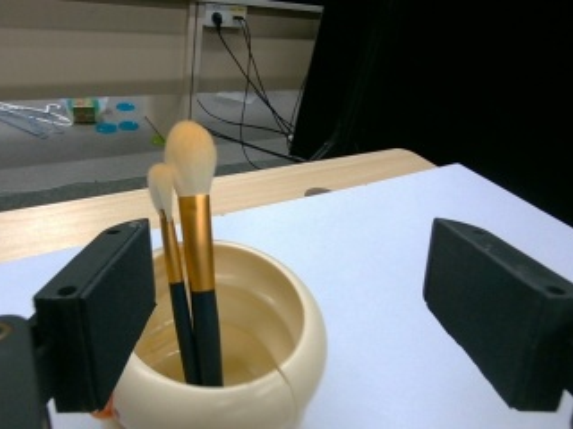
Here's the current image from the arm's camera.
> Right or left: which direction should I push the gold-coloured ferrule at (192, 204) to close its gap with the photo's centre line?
right
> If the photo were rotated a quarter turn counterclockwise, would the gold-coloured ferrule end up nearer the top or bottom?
bottom
